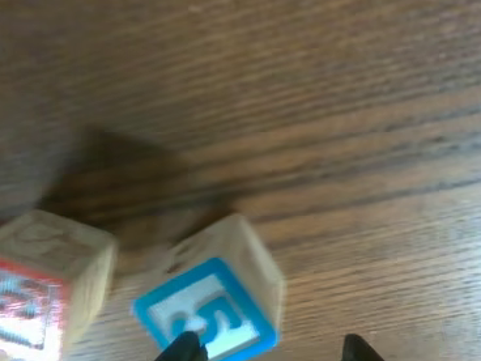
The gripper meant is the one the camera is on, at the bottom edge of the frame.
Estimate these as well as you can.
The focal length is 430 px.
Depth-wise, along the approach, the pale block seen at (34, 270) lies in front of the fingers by 2.0 cm.
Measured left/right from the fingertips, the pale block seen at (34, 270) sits 6.1 cm to the left.
